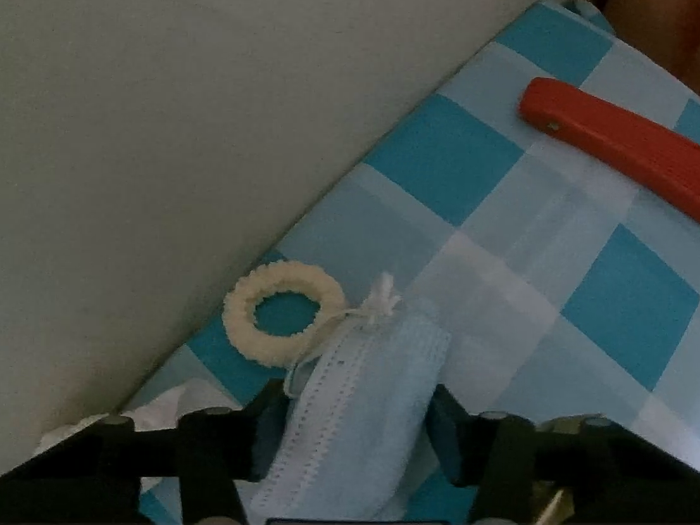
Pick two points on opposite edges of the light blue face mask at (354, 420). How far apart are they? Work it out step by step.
Actual span ≈ 3.8 cm
Opposite edges: (301, 393), (412, 450)
Span in the image = √((412 − 301)² + (450 − 393)²) = 125 px
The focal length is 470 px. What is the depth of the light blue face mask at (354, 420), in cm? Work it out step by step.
Depth = focal length × actual span ÷ span in the image = 470 × 3.8 ÷ 125 = 14.3 cm
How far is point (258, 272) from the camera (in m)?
0.18
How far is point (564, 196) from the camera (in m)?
0.20
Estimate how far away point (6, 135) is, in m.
0.07
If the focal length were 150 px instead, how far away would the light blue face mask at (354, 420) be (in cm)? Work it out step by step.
Depth = focal length × actual span ÷ span in the image = 150 × 3.8 ÷ 125 = 4.6 cm
